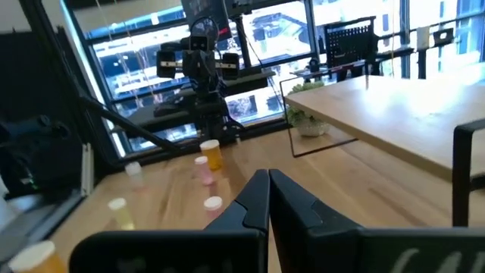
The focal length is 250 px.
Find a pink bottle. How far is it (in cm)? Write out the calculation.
Location: (204, 173)
Edges: (199, 157), (208, 185)
Span in the image = √((208 - 199)² + (185 - 157)²) = 29 px
True span ≈ 6.7 cm
Distance from the camera = focal length × true span / span in the image = 250 × 6.7 / 29 = 57.8 cm
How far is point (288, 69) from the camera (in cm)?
353.1
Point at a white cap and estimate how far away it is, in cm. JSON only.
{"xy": [213, 203], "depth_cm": 35.2}
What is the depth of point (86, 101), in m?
0.667
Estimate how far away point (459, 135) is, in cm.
15.4
